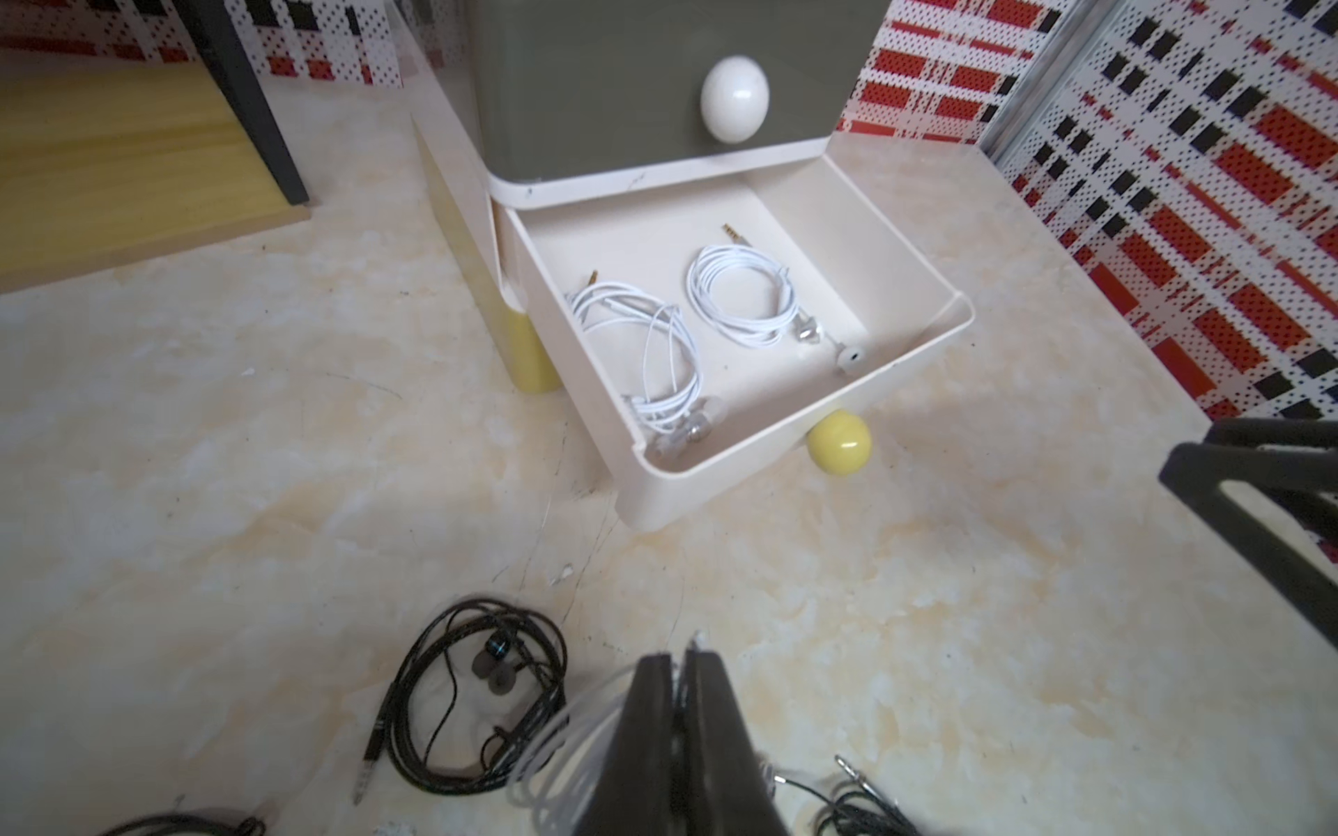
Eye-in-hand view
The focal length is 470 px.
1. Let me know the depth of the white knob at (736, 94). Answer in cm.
It's about 19.0 cm away.
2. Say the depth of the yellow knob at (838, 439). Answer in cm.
About 21.0 cm from the camera.
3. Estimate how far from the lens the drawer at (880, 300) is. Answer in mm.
Estimated at 285 mm.
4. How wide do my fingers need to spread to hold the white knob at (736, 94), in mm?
I'd say 28 mm.
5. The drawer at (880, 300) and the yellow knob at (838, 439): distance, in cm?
Approximately 11.8 cm.
